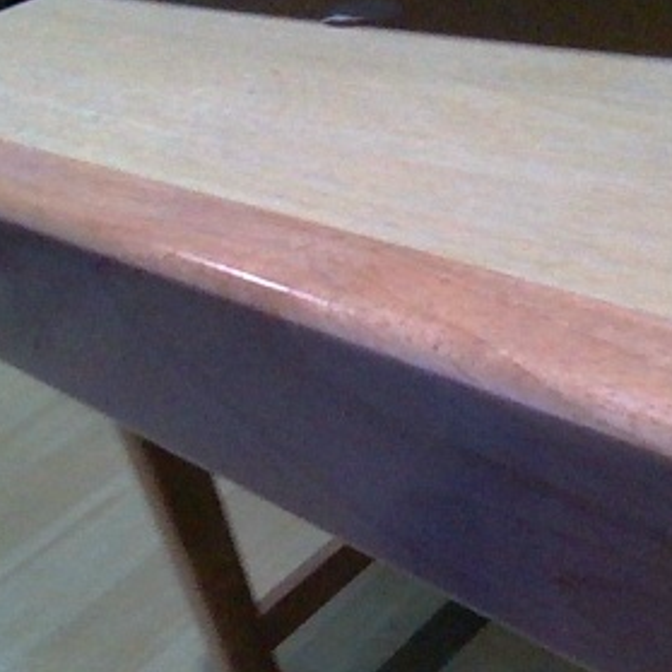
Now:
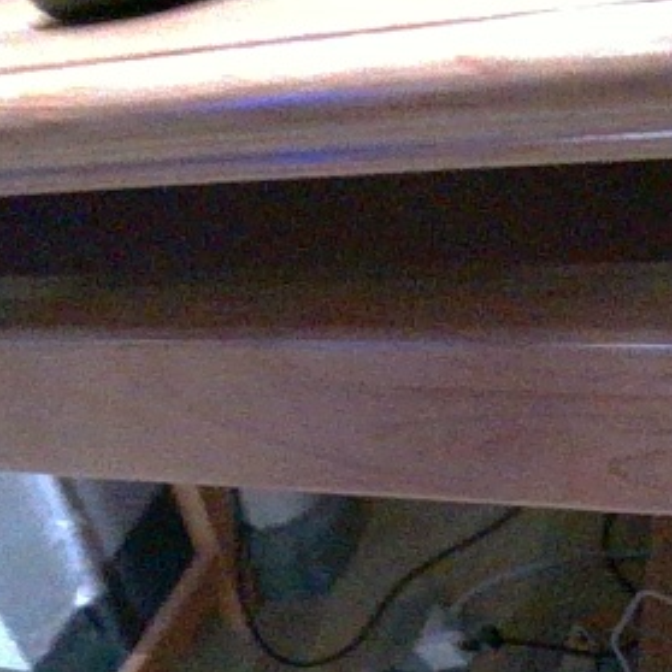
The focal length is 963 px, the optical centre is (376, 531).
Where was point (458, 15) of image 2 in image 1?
out of view
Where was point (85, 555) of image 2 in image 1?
hidden
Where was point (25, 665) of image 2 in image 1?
hidden
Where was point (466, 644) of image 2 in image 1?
out of view
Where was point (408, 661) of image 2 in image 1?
out of view
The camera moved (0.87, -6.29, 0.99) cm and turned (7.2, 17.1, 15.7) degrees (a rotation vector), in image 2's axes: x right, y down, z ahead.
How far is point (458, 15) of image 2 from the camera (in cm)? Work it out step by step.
In image 1: out of view, so can't triangulate
Depth by eye ~ 16.8 cm
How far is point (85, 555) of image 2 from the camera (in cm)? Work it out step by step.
In image 1: hidden, so can't triangulate
Depth by eye ~ 103.7 cm
